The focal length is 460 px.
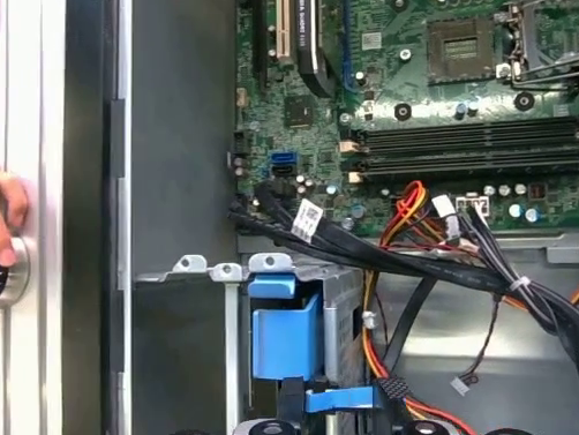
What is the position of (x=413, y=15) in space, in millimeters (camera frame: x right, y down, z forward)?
(83, -135, 302)

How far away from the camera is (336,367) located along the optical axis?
0.591 feet

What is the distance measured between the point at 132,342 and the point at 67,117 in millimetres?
93

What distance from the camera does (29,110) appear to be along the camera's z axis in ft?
1.376

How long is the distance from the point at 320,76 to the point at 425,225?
0.335 feet

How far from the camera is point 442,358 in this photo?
0.984ft

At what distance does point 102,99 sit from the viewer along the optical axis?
0.598 ft

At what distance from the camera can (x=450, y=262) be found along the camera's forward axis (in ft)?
0.792

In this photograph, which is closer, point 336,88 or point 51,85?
point 336,88

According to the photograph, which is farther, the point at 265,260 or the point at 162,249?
the point at 162,249

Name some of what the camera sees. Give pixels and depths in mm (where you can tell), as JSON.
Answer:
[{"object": "blue carrier", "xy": [286, 329], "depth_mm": 172}, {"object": "cage", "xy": [204, 272], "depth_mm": 182}, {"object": "flat blue wire", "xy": [343, 399]}]

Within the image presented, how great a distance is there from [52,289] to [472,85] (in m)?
0.371

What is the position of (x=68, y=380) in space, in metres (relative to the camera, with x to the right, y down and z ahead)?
(-0.085, 0.063, 0.179)

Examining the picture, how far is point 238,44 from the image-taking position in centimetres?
34.1

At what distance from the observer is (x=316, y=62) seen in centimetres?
25.2

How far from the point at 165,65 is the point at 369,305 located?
170 mm

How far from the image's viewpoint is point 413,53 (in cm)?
30.1

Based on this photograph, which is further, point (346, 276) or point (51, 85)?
point (51, 85)
